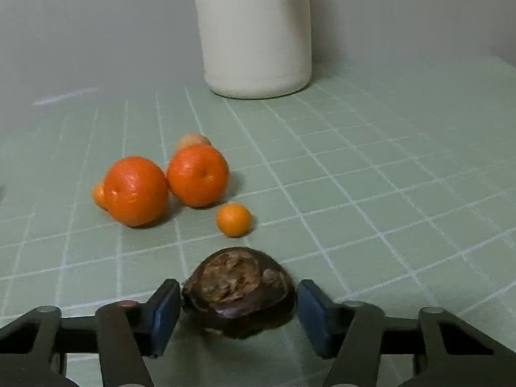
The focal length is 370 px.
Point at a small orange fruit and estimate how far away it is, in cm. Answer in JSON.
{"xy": [234, 220], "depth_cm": 20.8}
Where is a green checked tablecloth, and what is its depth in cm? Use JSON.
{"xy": [410, 180], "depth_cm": 24.8}
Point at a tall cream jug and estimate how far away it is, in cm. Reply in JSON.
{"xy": [251, 4], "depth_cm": 33.4}
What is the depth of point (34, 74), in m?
0.442
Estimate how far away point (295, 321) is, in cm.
16.2
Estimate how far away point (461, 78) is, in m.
0.431
